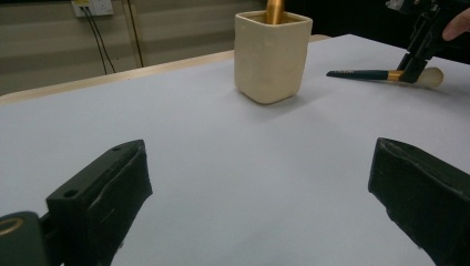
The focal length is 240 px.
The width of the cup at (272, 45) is 9.6 cm.
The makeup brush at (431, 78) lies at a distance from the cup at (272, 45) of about 28.9 cm.
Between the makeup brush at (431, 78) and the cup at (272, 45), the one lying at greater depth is the makeup brush.
